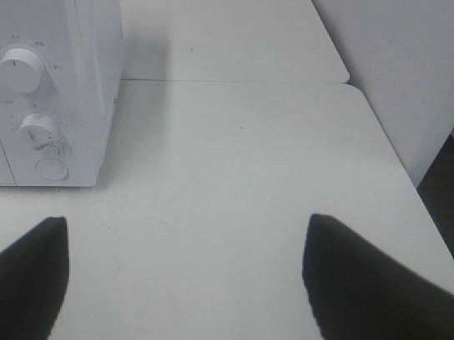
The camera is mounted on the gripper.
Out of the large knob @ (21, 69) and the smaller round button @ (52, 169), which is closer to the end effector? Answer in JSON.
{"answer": "large knob"}

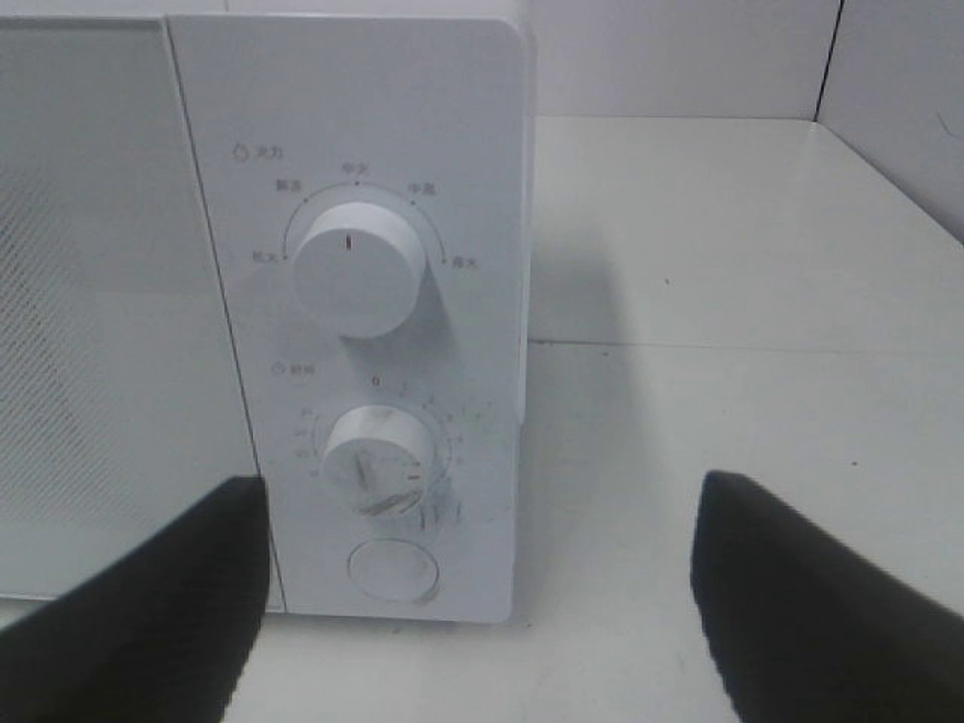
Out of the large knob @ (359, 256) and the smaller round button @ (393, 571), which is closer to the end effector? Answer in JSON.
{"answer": "large knob"}

